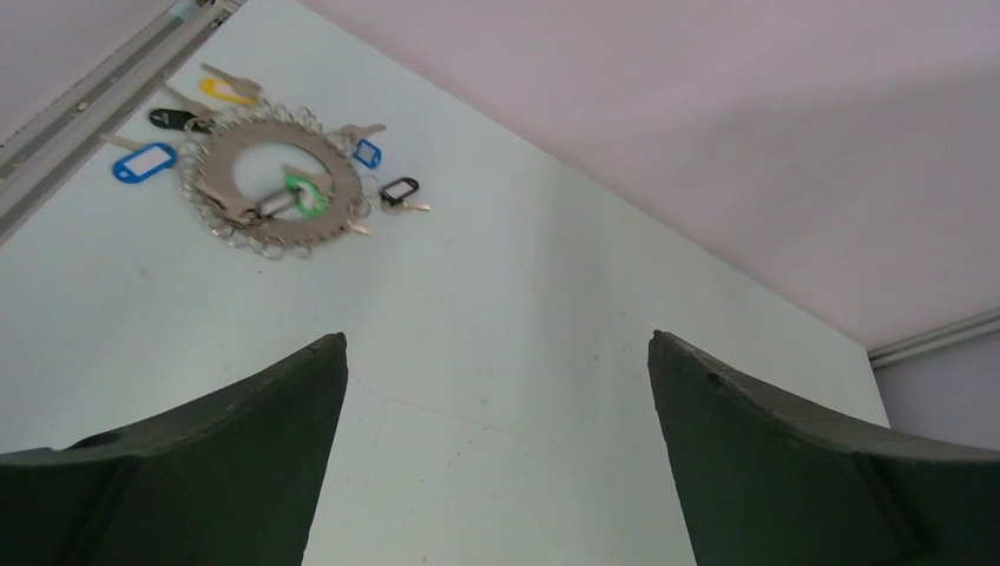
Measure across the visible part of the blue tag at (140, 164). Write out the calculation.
Actual size ≈ 4.7 cm
Edges: (116, 177), (172, 148)
Size in the image = √((172 - 116)² + (177 - 148)²) = 63 px
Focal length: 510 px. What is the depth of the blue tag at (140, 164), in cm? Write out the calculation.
Distance from the camera = focal length · actual size / size in the image = 510 · 4.7 / 63 = 38.0 cm
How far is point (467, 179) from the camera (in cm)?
57.8
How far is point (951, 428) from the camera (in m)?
0.813
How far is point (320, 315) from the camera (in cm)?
41.5
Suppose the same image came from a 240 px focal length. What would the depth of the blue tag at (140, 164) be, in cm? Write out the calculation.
Distance from the camera = focal length · actual size / size in the image = 240 · 4.7 / 63 = 17.9 cm
